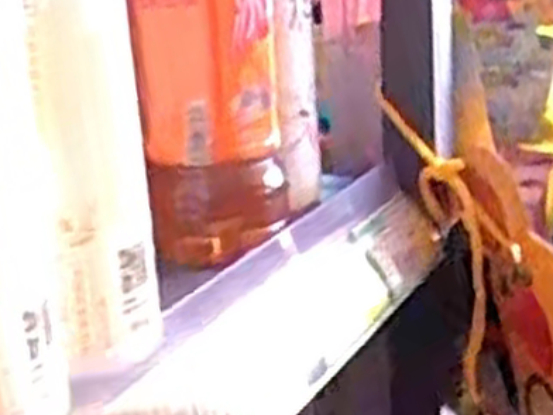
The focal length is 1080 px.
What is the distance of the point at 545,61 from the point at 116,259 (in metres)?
1.340

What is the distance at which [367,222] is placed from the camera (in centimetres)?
53.3

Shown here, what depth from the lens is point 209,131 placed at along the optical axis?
458 mm

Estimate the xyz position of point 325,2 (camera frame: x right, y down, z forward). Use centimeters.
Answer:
(2.7, -11.4, 59.4)

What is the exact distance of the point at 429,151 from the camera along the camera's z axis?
561 millimetres

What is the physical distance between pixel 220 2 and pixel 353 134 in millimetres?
184

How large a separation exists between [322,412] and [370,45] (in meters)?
0.208

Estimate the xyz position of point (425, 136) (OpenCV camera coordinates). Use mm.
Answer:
(77, -37, 561)

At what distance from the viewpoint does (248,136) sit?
0.470 m

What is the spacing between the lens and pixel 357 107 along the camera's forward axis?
2.020ft

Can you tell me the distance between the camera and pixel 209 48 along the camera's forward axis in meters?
0.452

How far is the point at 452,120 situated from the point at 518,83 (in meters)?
1.045

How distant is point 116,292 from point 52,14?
0.315 ft

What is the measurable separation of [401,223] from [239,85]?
137mm

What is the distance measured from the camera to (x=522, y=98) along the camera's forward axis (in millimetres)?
1586

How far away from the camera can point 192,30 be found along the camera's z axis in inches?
17.61

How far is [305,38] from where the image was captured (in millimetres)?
526

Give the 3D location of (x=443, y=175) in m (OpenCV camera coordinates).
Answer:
(0.087, -0.017, 0.567)
